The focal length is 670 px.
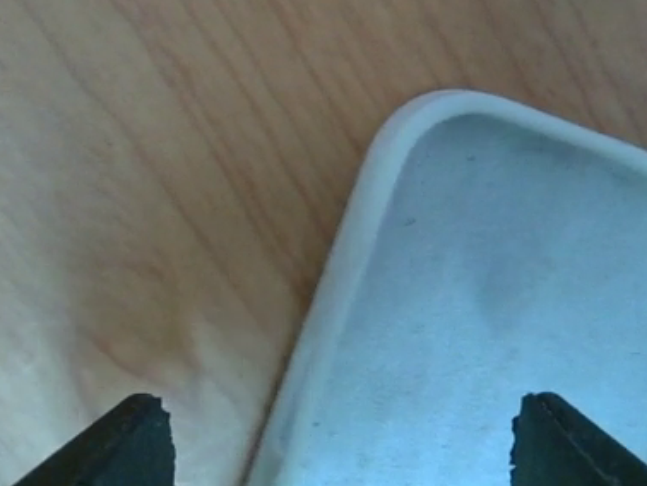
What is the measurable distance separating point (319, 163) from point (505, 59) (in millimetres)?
35

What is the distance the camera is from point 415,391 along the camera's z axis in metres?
0.119

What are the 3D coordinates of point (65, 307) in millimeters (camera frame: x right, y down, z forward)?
(-40, 10, 107)

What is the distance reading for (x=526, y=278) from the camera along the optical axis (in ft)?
0.382

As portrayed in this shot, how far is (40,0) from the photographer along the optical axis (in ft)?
0.310

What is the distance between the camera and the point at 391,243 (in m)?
0.111

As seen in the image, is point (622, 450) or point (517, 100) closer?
point (622, 450)

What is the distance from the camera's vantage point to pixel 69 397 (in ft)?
0.364

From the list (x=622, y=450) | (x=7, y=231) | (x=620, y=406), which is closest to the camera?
(x=622, y=450)

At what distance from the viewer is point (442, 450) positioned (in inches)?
4.81

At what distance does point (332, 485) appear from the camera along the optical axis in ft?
0.398

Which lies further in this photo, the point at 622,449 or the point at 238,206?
the point at 238,206

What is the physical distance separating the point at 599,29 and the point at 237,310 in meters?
0.076

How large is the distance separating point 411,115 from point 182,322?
4.9cm

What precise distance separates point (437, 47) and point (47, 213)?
6.6 cm

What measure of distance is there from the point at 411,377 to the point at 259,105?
5.3 cm

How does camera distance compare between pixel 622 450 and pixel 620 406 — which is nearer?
pixel 622 450

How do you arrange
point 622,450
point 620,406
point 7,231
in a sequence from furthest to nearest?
point 620,406 → point 7,231 → point 622,450

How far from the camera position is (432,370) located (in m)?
0.118

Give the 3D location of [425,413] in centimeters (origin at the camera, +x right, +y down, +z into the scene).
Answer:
(1.8, 3.0, 12.0)

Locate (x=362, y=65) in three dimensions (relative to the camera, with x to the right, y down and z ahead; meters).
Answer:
(0.006, -0.028, 0.103)

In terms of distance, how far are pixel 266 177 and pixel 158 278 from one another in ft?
0.077

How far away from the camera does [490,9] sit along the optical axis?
0.104m
